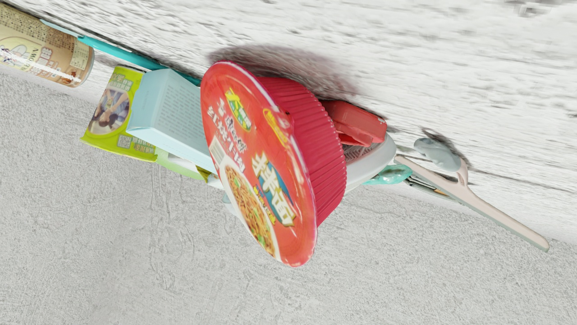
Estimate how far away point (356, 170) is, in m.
0.484
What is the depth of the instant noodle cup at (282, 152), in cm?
38.3
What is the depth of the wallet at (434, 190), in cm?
79.4
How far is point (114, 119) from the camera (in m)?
0.567
